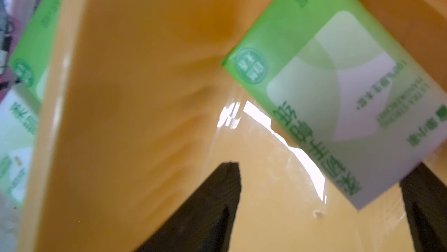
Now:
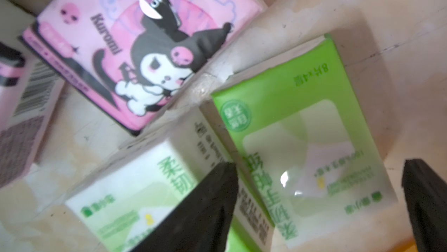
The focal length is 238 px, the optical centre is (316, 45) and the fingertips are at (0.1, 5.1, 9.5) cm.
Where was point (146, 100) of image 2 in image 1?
out of view
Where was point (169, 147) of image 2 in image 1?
[14, 94]
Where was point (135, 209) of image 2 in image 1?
[7, 154]
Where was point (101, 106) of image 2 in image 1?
out of view
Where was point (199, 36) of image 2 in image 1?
out of view
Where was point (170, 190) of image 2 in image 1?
[25, 132]
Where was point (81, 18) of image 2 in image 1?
out of view
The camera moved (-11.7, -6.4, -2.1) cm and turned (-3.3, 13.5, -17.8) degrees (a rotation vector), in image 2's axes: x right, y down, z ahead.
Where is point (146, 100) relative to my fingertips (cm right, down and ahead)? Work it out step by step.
Match in image 1: out of view, so can't triangulate
Estimated depth ≈ 9.4 cm
Right of the camera ≈ -6.7 cm
Down from the camera ≈ 2.0 cm
Offset = (right, down, depth) − fingertips = (-6.7, 2.0, 9.4) − (0.1, 5.1, 9.5) = (-6.8, -3.1, -0.1) cm
Would closing now pinch that exact spot? no
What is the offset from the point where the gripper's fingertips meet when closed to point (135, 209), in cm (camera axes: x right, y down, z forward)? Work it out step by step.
Match in image 1: (7, 154)
Lens distortion: small
With the camera's turn undone = (7, 154) rotated by (3.3, -13.5, 17.8) degrees = (-239, 30)
Shift in x = -239 − 135 = -374 px
Pixels from centre = -239 − 316 = -555 px
Depth = (focal length × move right − pixels from centre × move ahead) / shift = (238 × (-11.7) − (-555) × (-2.1)) / (-374) = (-2784.6 − 1165.5) / (-374) = -3950.1 / (-374) = 10.6 cm
Right of the camera ≈ -8.1 cm
Down from the camera ≈ 6.8 cm
Offset = (right, down, depth) − fingertips = (-8.1, 6.8, 10.6) − (0.1, 5.1, 9.5) = (-8.2, 1.7, 1.1) cm
Would closing now pinch that exact spot? no
